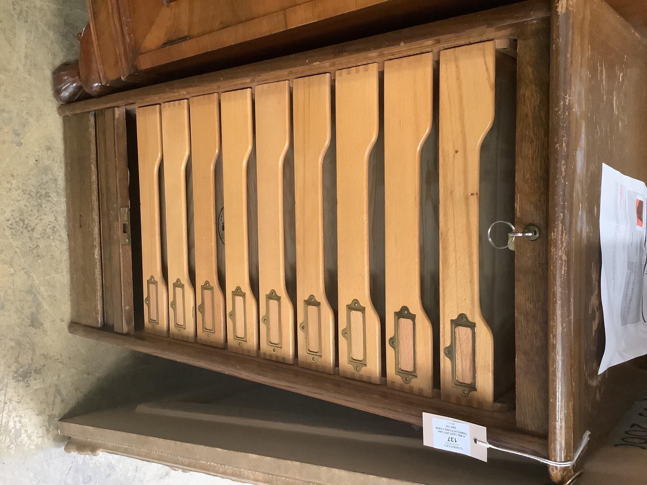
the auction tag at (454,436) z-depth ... 72.8 centimetres
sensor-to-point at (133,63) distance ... 98.8 centimetres
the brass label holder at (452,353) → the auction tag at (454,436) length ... 8.1 centimetres
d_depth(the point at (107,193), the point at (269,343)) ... 20.4 centimetres
